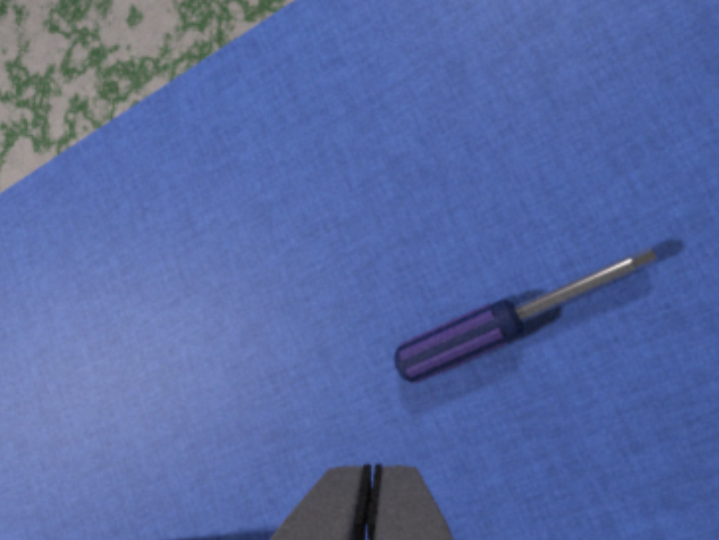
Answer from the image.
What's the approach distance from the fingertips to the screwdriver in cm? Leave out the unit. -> 9.8
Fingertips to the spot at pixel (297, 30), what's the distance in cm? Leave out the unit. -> 23.2
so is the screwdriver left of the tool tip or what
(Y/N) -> N
